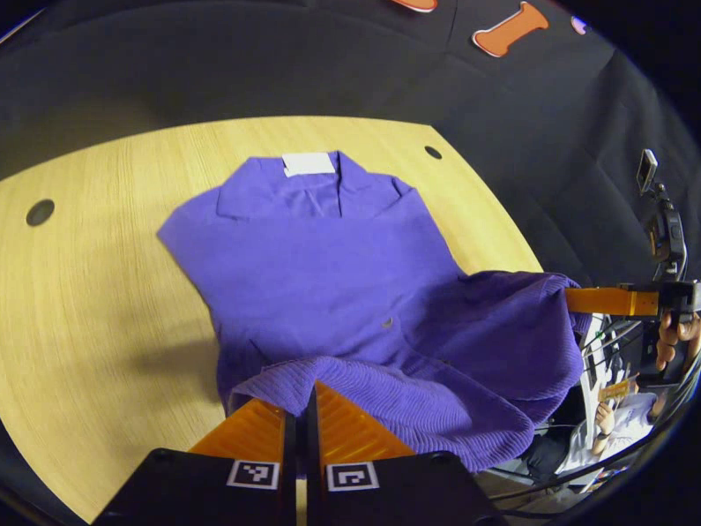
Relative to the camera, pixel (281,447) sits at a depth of 7.6 centimetres.
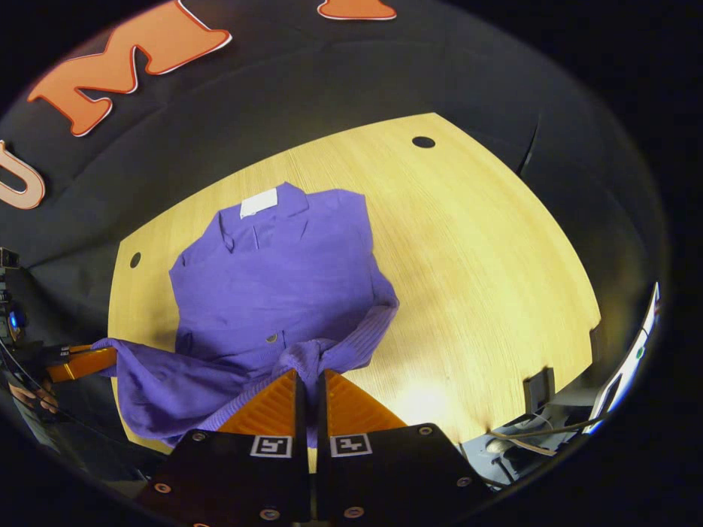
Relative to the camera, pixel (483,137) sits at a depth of 60.9 centimetres.
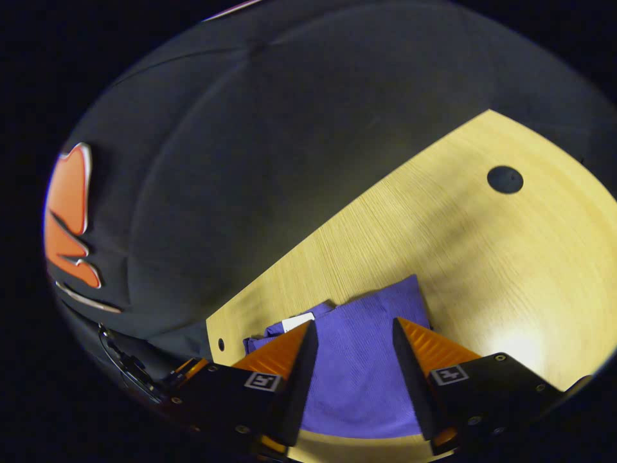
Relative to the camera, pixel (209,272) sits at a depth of 38.4 centimetres.
